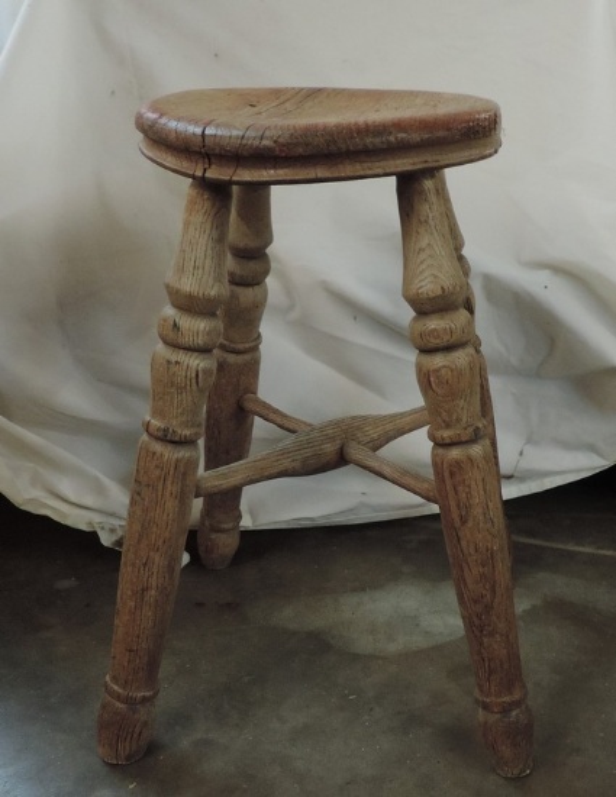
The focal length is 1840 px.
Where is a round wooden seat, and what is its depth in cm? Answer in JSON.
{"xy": [313, 132], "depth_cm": 134.5}
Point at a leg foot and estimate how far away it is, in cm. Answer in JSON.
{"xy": [123, 726], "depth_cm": 151.7}
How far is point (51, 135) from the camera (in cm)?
181.5
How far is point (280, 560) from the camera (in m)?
1.877
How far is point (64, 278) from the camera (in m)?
1.859
